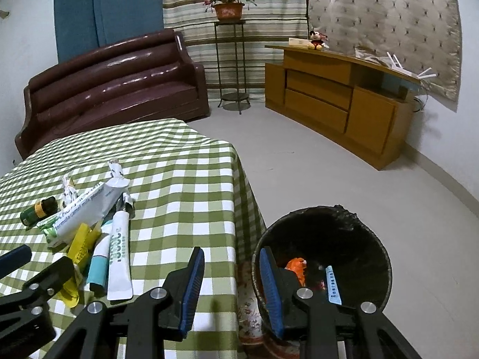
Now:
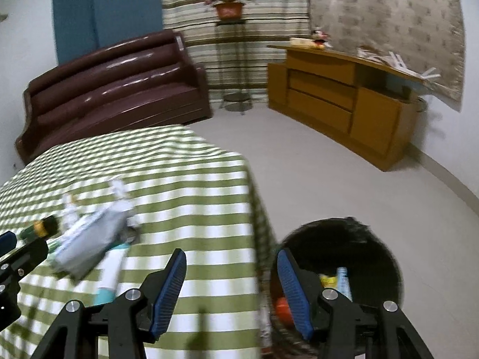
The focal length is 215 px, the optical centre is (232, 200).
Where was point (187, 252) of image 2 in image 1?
[175, 224]
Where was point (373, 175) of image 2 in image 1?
[369, 174]
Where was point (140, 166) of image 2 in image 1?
[135, 153]
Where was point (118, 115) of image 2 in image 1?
[117, 113]
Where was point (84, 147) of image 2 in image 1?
[83, 140]
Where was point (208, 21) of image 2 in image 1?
[208, 21]
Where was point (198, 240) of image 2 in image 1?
[184, 214]
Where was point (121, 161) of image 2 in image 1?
[119, 150]
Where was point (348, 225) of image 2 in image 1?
[336, 213]
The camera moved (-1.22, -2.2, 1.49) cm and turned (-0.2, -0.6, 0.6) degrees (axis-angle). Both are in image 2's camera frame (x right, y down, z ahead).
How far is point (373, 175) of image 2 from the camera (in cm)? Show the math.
Same point in image 1: (369, 174)
Lens distortion: too large to triangulate
Estimated depth: about 110.3 cm
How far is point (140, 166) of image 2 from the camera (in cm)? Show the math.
Same point in image 1: (135, 153)
Lens distortion: too large to triangulate
Estimated depth: about 29.1 cm
